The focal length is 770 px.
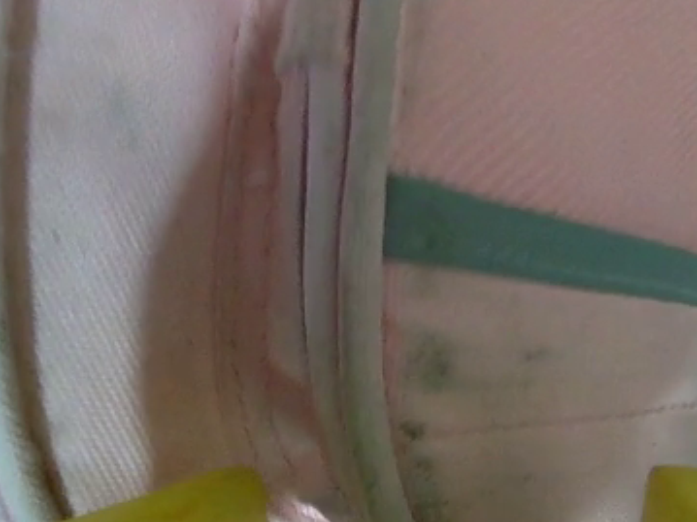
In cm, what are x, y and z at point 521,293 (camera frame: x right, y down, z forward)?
(2.2, 0.4, 9.6)

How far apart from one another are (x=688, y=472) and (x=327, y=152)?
2.12 inches

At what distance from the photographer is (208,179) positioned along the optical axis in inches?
3.58

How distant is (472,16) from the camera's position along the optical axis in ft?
0.294

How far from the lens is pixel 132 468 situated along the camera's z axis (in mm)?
94

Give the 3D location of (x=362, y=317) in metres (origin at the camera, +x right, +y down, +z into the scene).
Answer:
(0.002, 0.006, 0.082)

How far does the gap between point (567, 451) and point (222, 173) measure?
60 millimetres

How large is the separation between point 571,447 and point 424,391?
3.0cm

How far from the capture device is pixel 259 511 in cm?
9.4

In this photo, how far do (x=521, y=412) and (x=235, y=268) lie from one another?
0.133 ft

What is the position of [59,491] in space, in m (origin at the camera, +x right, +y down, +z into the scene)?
(-0.032, 0.026, 0.092)

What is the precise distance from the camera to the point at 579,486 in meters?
0.107

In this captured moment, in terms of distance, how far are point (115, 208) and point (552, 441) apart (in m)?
0.063

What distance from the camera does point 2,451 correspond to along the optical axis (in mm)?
89

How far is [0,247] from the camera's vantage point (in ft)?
0.276

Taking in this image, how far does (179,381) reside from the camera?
3.73 inches

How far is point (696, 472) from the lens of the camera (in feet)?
0.275

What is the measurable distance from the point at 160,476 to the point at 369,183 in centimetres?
4.5
